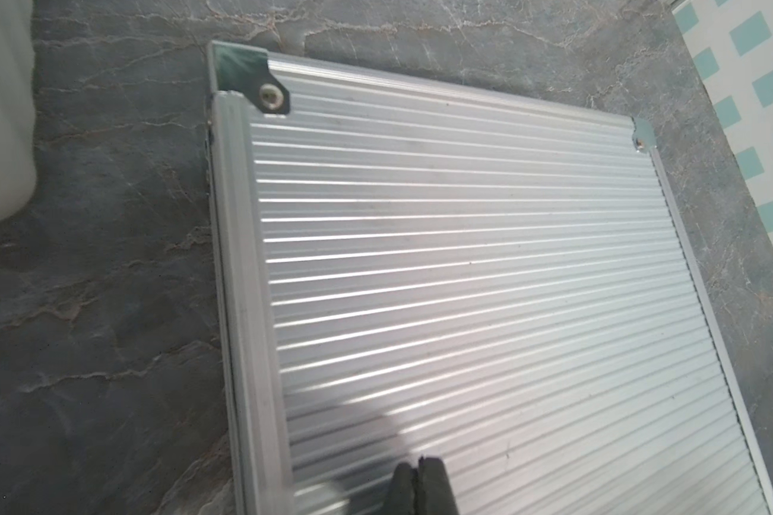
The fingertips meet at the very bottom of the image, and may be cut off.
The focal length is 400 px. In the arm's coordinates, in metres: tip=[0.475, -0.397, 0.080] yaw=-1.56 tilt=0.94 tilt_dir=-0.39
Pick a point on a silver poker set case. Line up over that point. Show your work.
Silver poker set case: pixel (487, 285)
Going straight down, the gripper lands at: (332, 463)
Gap right in the image: about 0.030 m
Gap up in the image: about 0.053 m
Image right, in the arm's axes = (cos(yaw), sin(yaw)) = (cos(-1.56), sin(-1.56)) = (0.011, -1.000)
Image up, in the arm's axes = (-sin(yaw), cos(yaw)) = (1.000, 0.011)
Move = gap right * image right + gap up * image up = 0.030 * (0.011, -1.000) + 0.053 * (1.000, 0.011) = (0.053, -0.029) m
New position = tip + move = (0.475, -0.397) + (0.053, -0.029) = (0.528, -0.426) m
Length of the move = sqrt(0.053^2 + (-0.029)^2) = 0.060 m
Lined up before the move (within 0.02 m)? 0.060 >= 0.02, so no
